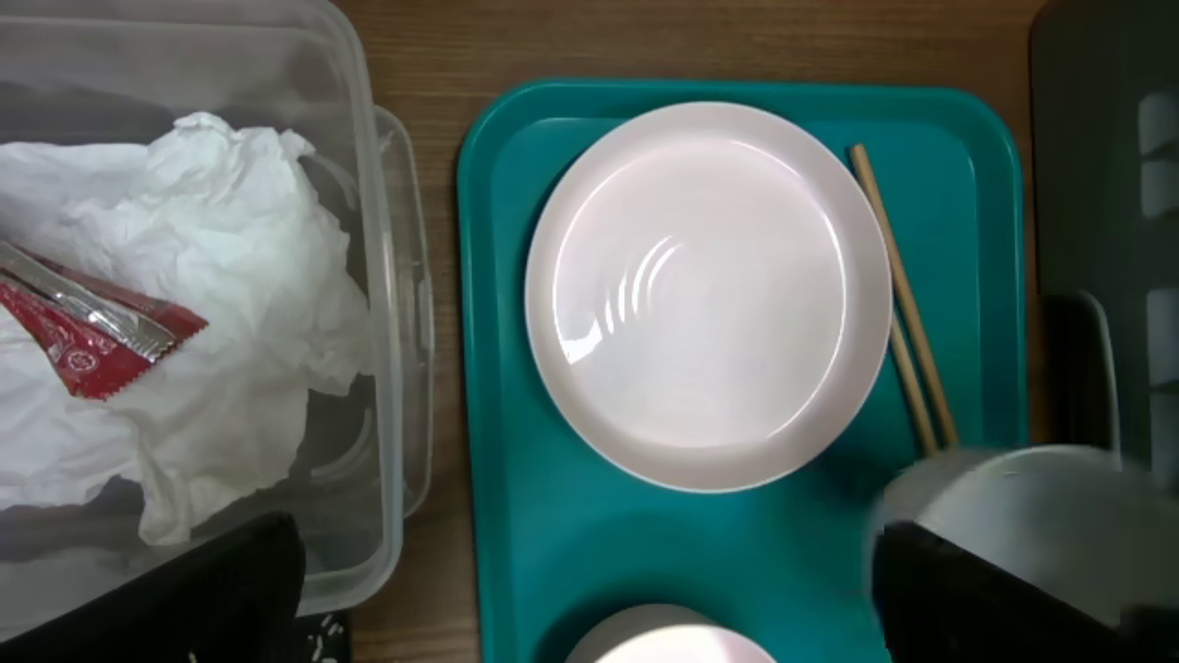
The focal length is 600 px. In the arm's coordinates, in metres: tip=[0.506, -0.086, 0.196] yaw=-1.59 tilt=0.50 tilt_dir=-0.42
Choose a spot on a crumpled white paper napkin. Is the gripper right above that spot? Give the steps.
Crumpled white paper napkin: at (203, 258)
Going straight down, the gripper lands at: (503, 402)
Offset right in the picture ≈ -0.121 m
Offset up in the picture ≈ 0.062 m
Picture right, in the arm's axes = (cos(yaw), sin(yaw)) = (cos(-1.59), sin(-1.59)) = (-0.019, -1.000)
Picture up, in the arm's axes = (-sin(yaw), cos(yaw)) = (1.000, -0.019)
Move = offset right × picture right + offset up × picture up = -0.121 × (-0.019, -1.000) + 0.062 × (1.000, -0.019) = (0.064, 0.120) m
New position = tip + move = (0.506, -0.086) + (0.064, 0.120) = (0.570, 0.034) m
Distance to move = √(0.064² + 0.120²) = 0.136 m
Lined up (within 0.02 m)? 0.136 ≥ 0.02, so no
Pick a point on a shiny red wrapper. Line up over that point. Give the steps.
Shiny red wrapper: at (83, 350)
Going straight down, the gripper lands at: (503, 402)
Offset right in the picture ≈ -0.151 m
Offset up in the picture ≈ 0.025 m
Picture right, in the arm's axes = (cos(yaw), sin(yaw)) = (cos(-1.59), sin(-1.59)) = (-0.019, -1.000)
Picture up, in the arm's axes = (-sin(yaw), cos(yaw)) = (1.000, -0.019)
Move = offset right × picture right + offset up × picture up = -0.151 × (-0.019, -1.000) + 0.025 × (1.000, -0.019) = (0.028, 0.151) m
New position = tip + move = (0.506, -0.086) + (0.028, 0.151) = (0.534, 0.065) m
Distance to move = √(0.028² + 0.151²) = 0.154 m
Lined up before the move (within 0.02 m)? 0.154 ≥ 0.02, so no
